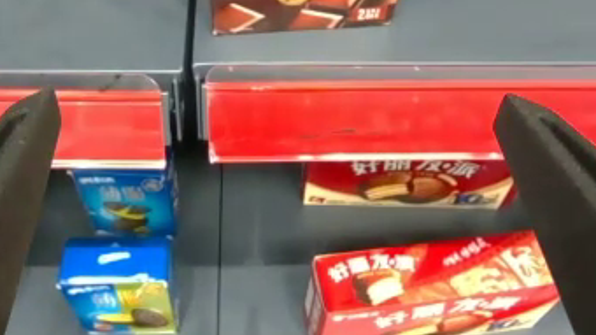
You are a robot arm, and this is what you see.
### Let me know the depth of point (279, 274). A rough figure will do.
670 mm

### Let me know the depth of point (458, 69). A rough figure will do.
298 mm

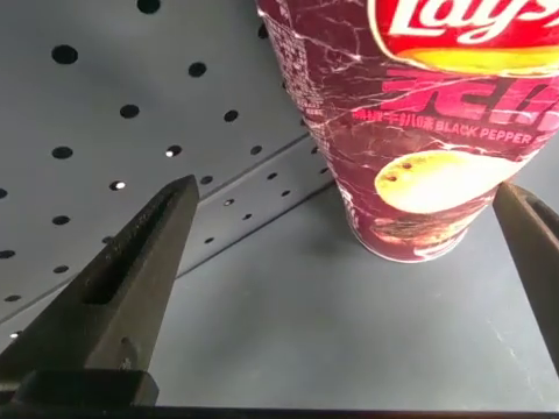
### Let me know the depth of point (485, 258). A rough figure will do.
188 mm

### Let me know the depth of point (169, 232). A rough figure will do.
106 mm

